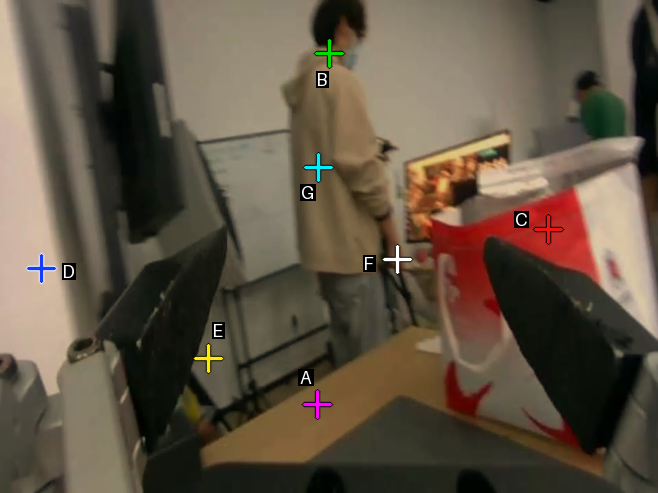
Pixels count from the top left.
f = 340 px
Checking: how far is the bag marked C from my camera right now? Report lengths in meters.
0.43
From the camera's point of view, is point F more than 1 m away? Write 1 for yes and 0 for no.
1
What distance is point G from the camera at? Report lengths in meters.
1.37
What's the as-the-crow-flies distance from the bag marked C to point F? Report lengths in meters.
1.08
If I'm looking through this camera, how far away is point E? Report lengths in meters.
3.00
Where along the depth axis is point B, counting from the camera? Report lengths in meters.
1.37
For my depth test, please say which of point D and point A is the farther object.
point A
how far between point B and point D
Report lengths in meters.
1.13
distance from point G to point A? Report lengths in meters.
0.79
